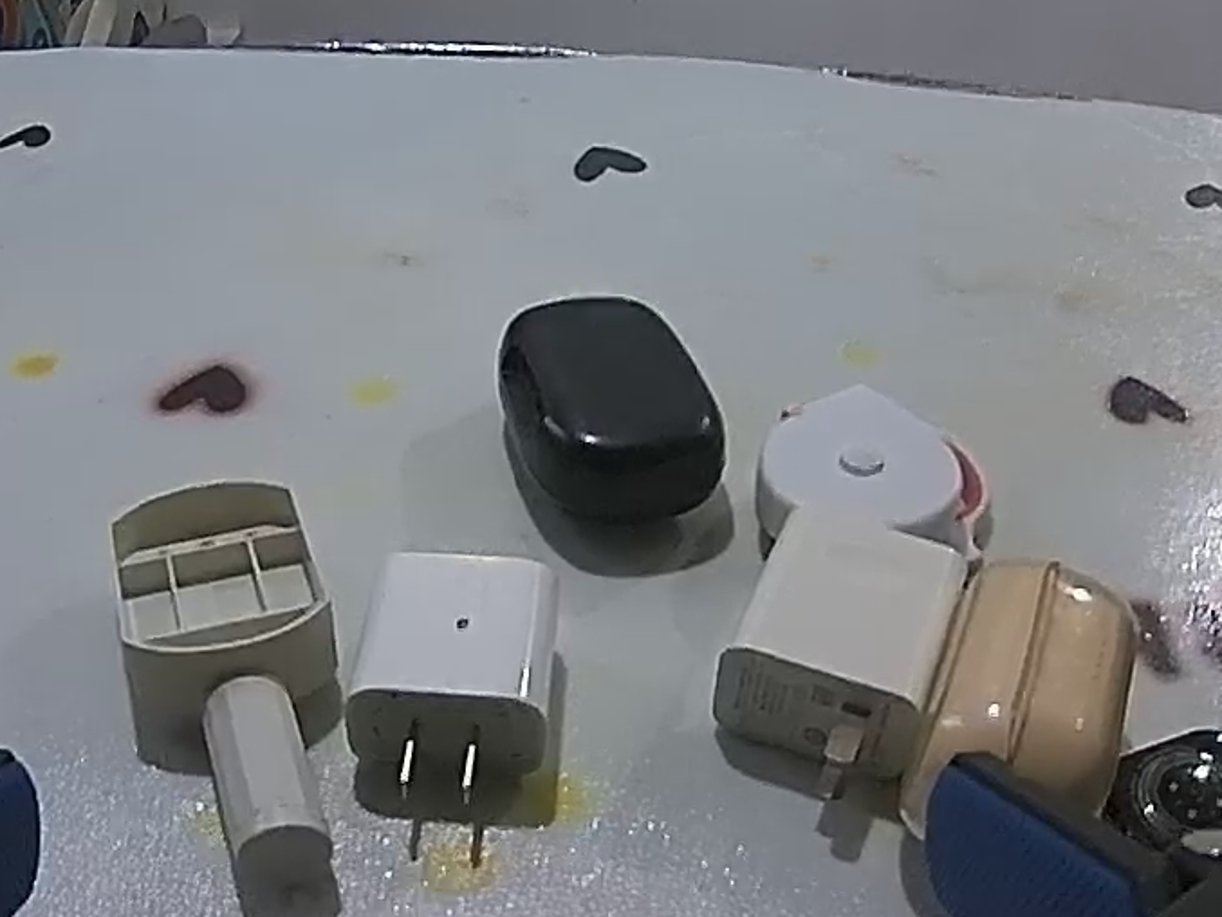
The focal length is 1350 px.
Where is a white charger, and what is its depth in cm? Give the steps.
Pixel: (455, 686)
Opposite edges: (444, 806), (456, 555)
Apparent size = sqrt((456 - 444)^2 + (806 - 555)^2) = 251 px
Physical size: about 5.4 cm
Distance = focal length * physical size / apparent size = 1350 * 5.4 / 251 = 29.0 cm
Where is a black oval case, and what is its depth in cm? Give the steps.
Pixel: (609, 407)
Opposite edges: (505, 428), (714, 397)
Apparent size = sqrt((714 - 505)^2 + (428 - 397)^2) = 211 px
Physical size: about 5.4 cm
Distance = focal length * physical size / apparent size = 1350 * 5.4 / 211 = 34.5 cm
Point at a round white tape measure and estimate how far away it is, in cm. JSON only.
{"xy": [867, 470], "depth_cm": 32.2}
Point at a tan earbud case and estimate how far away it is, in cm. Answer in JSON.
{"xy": [1029, 695], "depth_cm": 24.0}
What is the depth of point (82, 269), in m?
0.458
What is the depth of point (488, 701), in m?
0.266
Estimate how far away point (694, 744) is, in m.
0.288
